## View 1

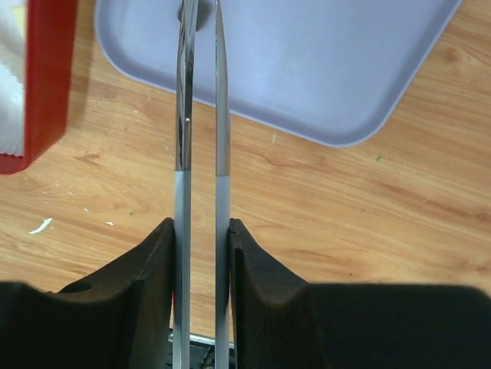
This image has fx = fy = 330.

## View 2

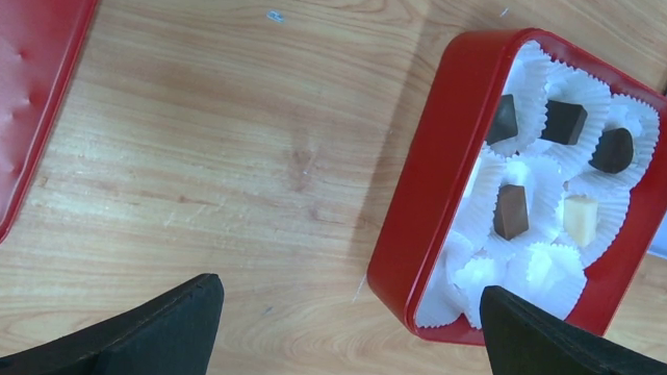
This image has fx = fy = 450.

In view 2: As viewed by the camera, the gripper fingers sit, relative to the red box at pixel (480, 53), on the left.
